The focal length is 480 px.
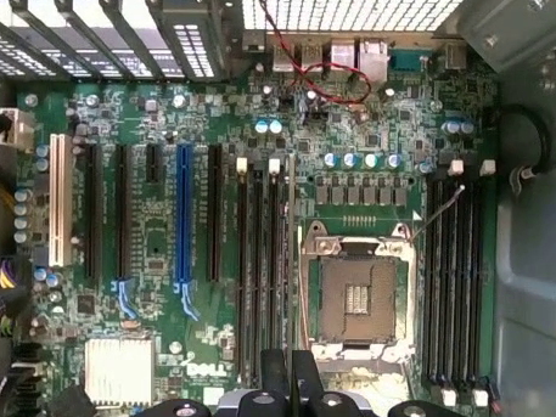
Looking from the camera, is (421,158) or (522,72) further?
(421,158)

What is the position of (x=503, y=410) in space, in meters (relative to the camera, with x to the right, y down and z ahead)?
(0.144, 0.129, 0.307)

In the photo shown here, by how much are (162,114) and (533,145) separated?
0.755 ft

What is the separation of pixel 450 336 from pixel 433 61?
18.2 cm

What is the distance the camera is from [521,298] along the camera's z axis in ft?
0.969

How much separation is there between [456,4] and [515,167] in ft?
0.368

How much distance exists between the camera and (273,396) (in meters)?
0.114

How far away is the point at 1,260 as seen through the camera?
0.942 feet

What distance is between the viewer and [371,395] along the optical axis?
318mm

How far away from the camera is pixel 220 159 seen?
12.32 inches

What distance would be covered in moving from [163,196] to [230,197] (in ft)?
0.148

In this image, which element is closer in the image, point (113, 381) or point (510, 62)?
point (510, 62)

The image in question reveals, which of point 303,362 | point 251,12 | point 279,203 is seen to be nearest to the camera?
point 303,362

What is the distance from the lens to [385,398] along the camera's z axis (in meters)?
0.319

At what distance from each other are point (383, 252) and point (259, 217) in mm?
85

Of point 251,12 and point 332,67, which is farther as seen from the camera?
point 332,67

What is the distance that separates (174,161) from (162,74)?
0.056 meters

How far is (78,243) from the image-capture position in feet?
1.030

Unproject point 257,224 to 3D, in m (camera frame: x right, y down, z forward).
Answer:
(-0.014, 0.011, 0.317)

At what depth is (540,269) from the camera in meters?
0.278

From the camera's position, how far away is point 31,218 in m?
0.312

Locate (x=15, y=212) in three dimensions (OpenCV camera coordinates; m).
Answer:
(-0.174, 0.002, 0.305)

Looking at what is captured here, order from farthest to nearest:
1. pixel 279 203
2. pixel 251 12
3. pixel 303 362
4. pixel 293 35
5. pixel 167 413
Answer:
pixel 279 203
pixel 293 35
pixel 251 12
pixel 303 362
pixel 167 413
